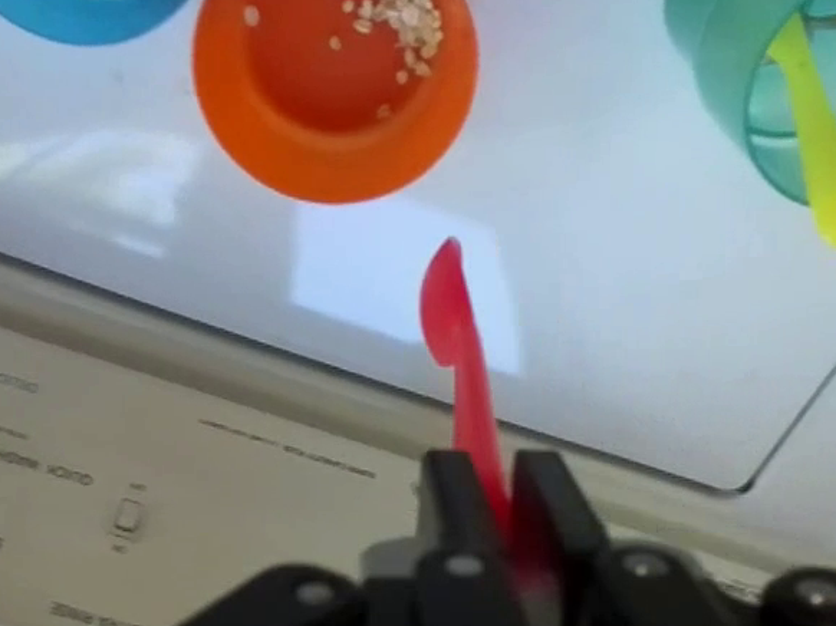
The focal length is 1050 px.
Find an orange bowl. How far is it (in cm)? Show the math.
Pixel: (333, 177)
Edges: (193, 59), (479, 59)
Apparent size = 479 − 193 = 286 px
Physical size ≈ 12.0 cm
Depth = focal length × physical size ÷ apparent size = 1050 × 12.0 ÷ 286 = 44.1 cm
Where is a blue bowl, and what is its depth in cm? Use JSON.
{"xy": [72, 19], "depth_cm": 45.4}
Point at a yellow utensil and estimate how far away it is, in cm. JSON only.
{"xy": [833, 185], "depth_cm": 35.7}
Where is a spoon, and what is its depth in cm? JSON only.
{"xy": [474, 386], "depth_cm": 18.6}
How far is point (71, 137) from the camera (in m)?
0.515
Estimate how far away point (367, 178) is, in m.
0.478
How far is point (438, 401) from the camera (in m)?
0.594
